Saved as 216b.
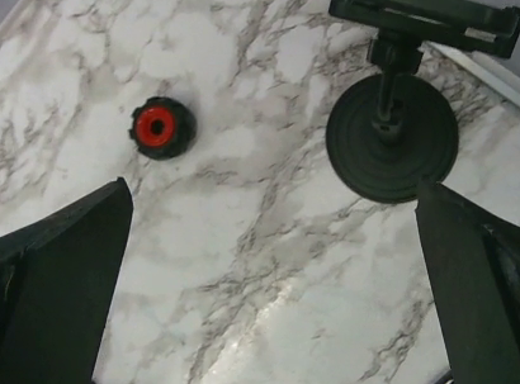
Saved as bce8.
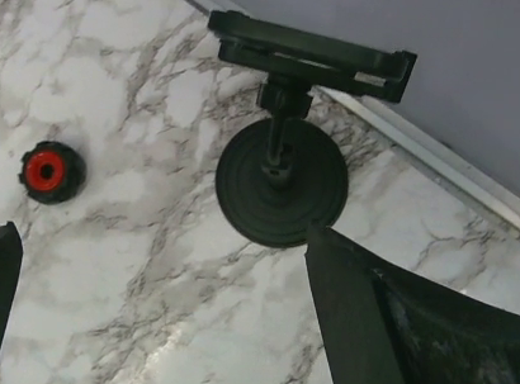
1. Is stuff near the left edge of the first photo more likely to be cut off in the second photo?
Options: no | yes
yes
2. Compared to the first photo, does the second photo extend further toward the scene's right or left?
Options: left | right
right
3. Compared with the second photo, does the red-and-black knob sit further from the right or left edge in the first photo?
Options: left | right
left
